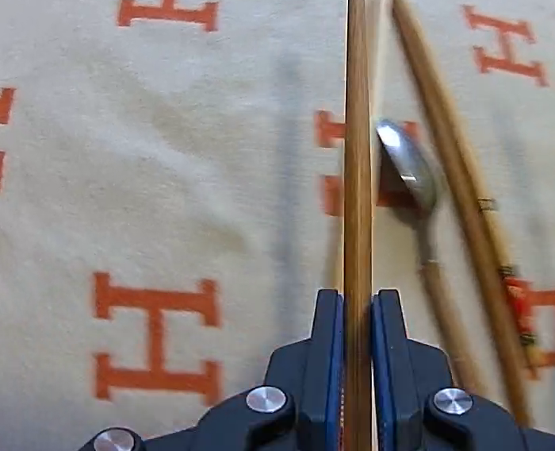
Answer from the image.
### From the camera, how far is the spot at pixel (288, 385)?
8.7 cm

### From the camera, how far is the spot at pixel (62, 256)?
16.7 cm

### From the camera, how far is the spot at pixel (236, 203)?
18.3 cm

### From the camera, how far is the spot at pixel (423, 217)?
19.1 cm

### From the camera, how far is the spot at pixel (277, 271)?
17.9 cm

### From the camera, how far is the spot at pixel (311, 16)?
20.9 cm

